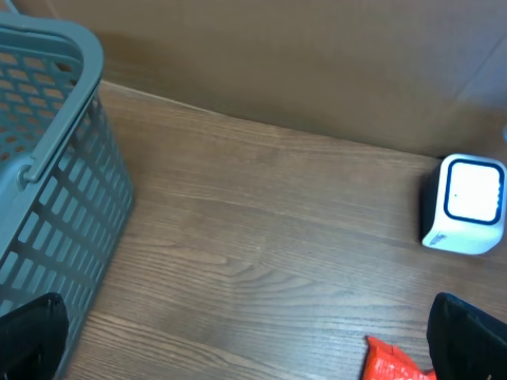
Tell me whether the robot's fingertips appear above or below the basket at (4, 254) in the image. below
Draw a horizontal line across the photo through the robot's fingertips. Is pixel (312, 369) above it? no
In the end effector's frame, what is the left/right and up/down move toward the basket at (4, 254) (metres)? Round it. left: 0.18 m and down: 0.08 m
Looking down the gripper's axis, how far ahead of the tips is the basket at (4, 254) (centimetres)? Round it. 14 cm
